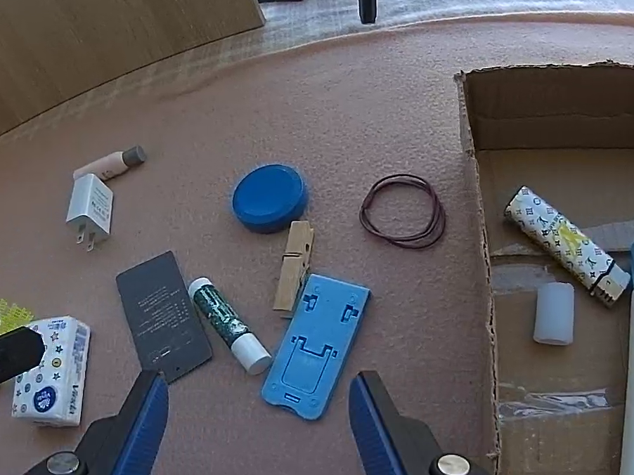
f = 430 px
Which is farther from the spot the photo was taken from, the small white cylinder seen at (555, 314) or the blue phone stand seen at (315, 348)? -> The blue phone stand is farther.
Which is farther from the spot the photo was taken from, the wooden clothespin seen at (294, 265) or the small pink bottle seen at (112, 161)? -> The small pink bottle is farther.
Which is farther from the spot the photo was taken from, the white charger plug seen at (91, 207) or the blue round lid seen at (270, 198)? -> The white charger plug is farther.
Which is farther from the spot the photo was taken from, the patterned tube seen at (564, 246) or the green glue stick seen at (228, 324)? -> The green glue stick is farther.
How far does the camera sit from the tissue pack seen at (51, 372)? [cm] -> I'd say 26.2 centimetres.
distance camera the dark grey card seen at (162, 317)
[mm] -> Roughly 282 millimetres.
